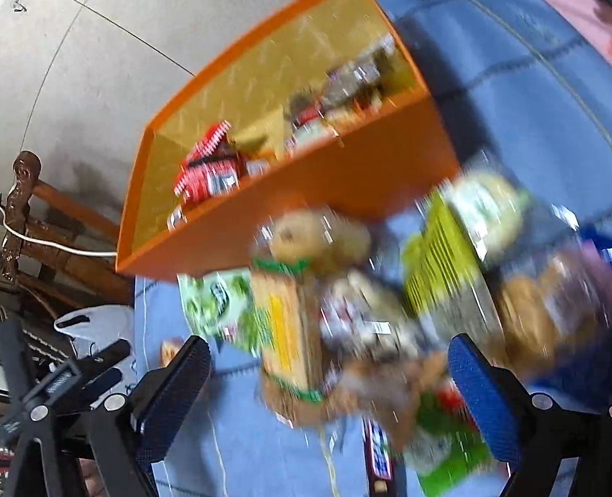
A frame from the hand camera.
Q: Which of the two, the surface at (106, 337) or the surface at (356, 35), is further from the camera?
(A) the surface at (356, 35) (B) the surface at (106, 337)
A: B
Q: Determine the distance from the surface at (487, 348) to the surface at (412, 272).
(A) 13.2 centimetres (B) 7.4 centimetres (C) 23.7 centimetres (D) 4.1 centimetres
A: B
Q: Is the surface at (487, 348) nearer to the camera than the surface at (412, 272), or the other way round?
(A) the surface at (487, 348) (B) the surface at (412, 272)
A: A
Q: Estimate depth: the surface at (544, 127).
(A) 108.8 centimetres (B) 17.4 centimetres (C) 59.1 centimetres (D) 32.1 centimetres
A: B
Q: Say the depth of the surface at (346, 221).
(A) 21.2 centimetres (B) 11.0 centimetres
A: A
